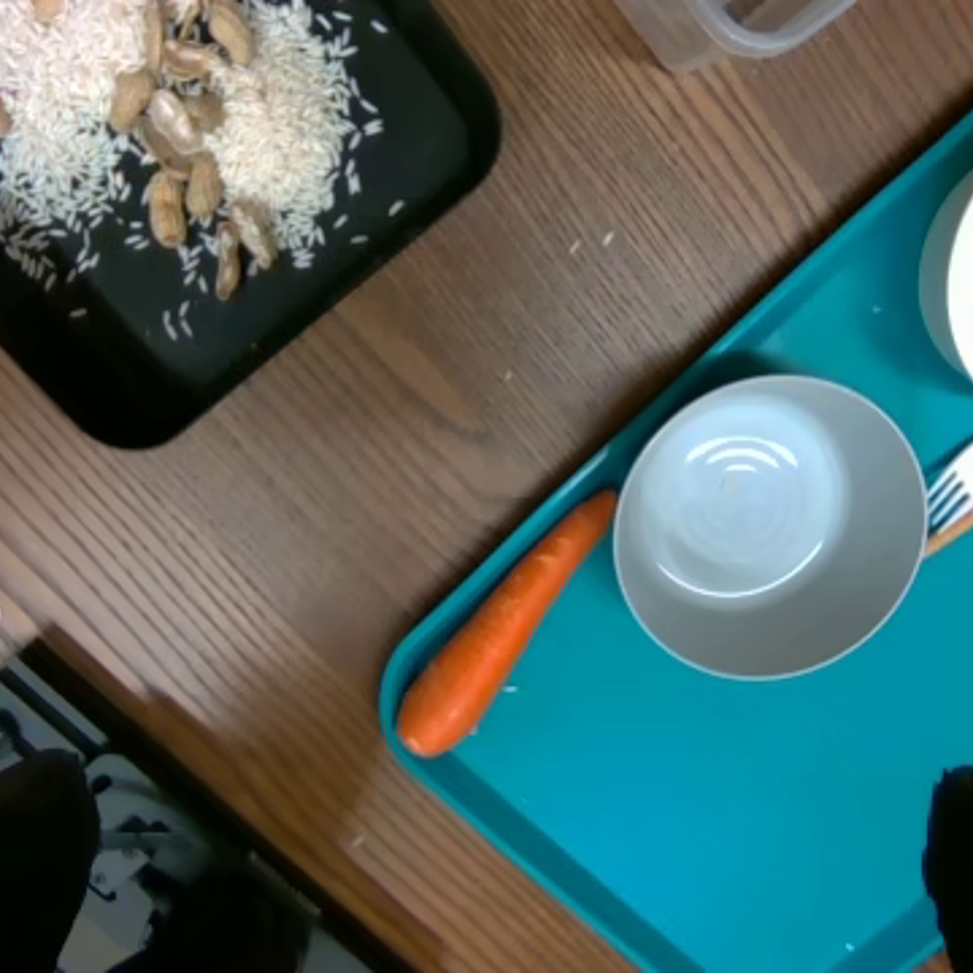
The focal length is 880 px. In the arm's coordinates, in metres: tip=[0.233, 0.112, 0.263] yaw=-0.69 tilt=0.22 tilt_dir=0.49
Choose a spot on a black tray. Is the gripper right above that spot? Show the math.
Black tray: pixel (136, 379)
Spot straight below the gripper: (455, 404)
Error right in the picture ≈ -0.125 m
Error up in the picture ≈ 0.011 m
Picture right, in the arm's axes = (cos(yaw), sin(yaw)) = (cos(-0.69), sin(-0.69)) = (0.771, -0.637)
Picture up, in the arm's axes = (-sin(yaw), cos(yaw)) = (0.637, 0.771)
Move = error right × picture right + error up × picture up = -0.125 × (0.771, -0.637) + 0.011 × (0.637, 0.771) = (-0.089, 0.088) m
Goal = tip + move = (0.233, 0.112) + (-0.089, 0.088) = (0.144, 0.200) m
Length of the move = √((-0.089)² + 0.088²) = 0.125 m
Lined up (within 0.02 m)? 0.125 ≥ 0.02, so no
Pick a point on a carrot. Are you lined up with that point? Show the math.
Carrot: pixel (447, 701)
Spot straight below the gripper: (455, 404)
Error right in the picture ≈ -0.004 m
Error up in the picture ≈ -0.118 m
Picture right, in the arm's axes = (cos(yaw), sin(yaw)) = (cos(-0.69), sin(-0.69)) = (0.771, -0.637)
Picture up, in the arm's axes = (-sin(yaw), cos(yaw)) = (0.637, 0.771)
Move = error right × picture right + error up × picture up = -0.004 × (0.771, -0.637) + (-0.118) × (0.637, 0.771) = (-0.078, -0.088) m
Goal = tip + move = (0.233, 0.112) + (-0.078, -0.088) = (0.155, 0.024) m
Length of the move = √((-0.078)² + (-0.088)²) = 0.118 m
Lined up (within 0.02 m)? 0.118 ≥ 0.02, so no
